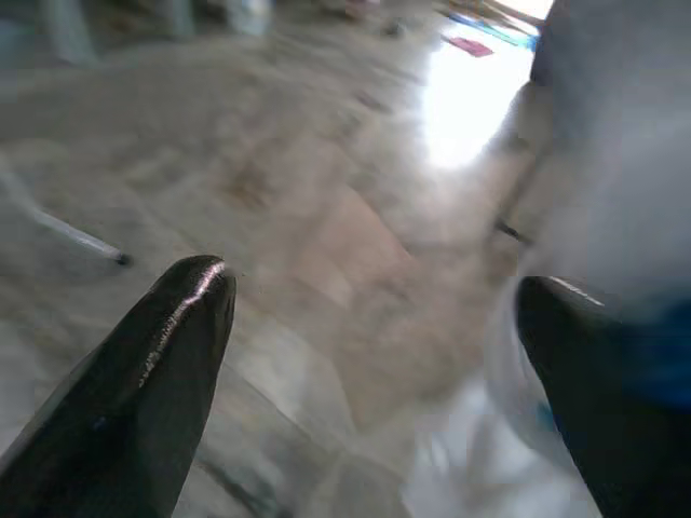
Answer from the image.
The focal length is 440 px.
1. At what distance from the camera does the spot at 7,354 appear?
80.9 cm
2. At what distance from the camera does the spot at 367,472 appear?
78.6 cm
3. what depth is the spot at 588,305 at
8.1 cm
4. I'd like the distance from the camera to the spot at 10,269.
90.2 cm
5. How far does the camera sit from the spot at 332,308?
97.4 cm
